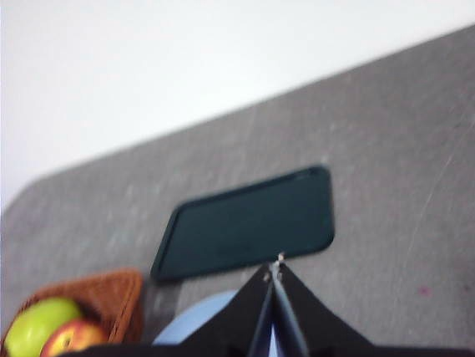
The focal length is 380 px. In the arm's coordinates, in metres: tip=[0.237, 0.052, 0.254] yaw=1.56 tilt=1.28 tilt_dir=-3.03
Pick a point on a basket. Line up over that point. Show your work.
Basket: at (106, 296)
Going straight down, the gripper lands: below the picture
Error right in the picture ≈ -0.312 m
Error up in the picture ≈ 0.216 m
Picture right, in the arm's axes = (cos(yaw), sin(yaw)) = (cos(1.56), sin(1.56)) = (0.011, 1.000)
Picture up, in the arm's axes = (-sin(yaw), cos(yaw)) = (-1.000, 0.011)
Move = error right · picture right + error up · picture up = -0.312 · (0.011, 1.000) + 0.216 · (-1.000, 0.011) = (-0.219, -0.310) m
Goal = tip + move = (0.237, 0.052) + (-0.219, -0.310) = (0.018, -0.258) m
Length of the move = √((-0.219)² + (-0.310)²) = 0.380 m
Lined up before the move (within 0.02 m)? 0.380 ≥ 0.02, so no
